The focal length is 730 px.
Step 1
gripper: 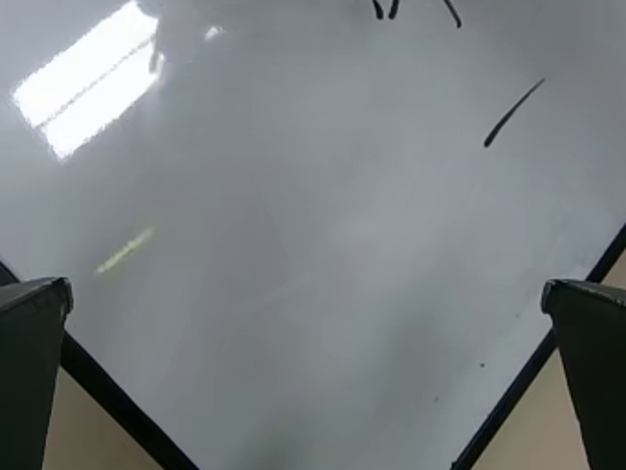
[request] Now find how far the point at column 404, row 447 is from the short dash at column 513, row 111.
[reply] 8.6 cm
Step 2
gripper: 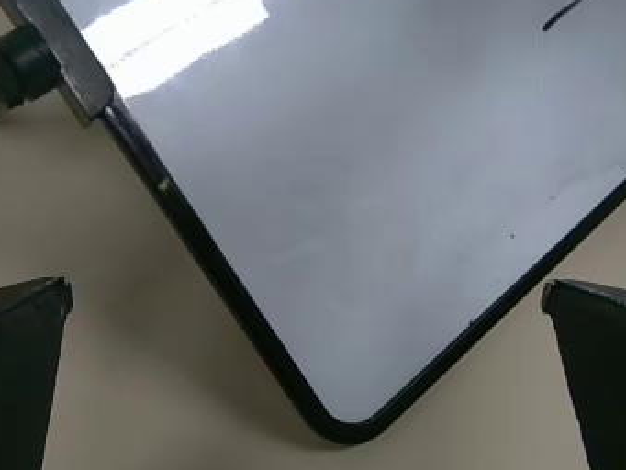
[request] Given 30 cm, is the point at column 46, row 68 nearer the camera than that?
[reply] Yes
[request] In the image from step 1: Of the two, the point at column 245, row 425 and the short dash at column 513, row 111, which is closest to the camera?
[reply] The point at column 245, row 425
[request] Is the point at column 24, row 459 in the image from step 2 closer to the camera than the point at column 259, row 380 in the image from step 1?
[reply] Yes
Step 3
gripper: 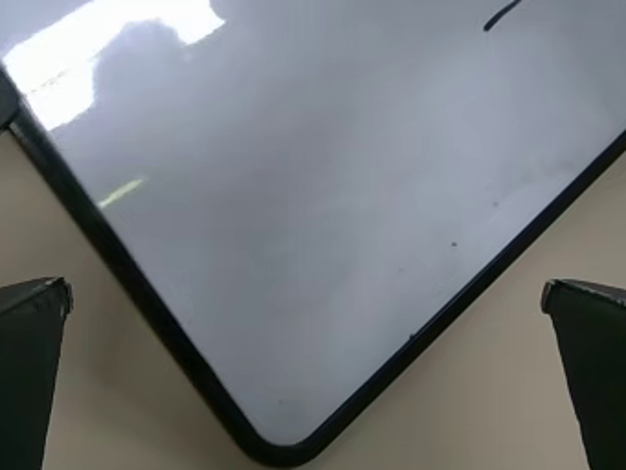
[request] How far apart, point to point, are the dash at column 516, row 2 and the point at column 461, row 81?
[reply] 2.8 cm
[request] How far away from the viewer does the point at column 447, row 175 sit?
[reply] 16.5 cm
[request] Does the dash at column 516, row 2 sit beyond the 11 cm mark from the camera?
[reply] Yes
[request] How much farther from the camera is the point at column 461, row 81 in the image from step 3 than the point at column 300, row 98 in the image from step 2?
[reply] 2.2 cm
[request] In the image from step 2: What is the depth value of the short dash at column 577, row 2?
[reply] 18.6 cm
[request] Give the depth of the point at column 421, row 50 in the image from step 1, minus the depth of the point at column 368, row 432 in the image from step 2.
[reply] 2.6 cm
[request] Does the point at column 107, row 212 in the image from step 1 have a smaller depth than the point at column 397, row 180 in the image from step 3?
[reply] Yes
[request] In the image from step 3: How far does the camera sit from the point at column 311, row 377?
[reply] 14.3 cm
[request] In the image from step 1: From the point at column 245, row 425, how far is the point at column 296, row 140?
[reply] 6.0 cm
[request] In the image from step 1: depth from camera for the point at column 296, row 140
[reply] 15.4 cm
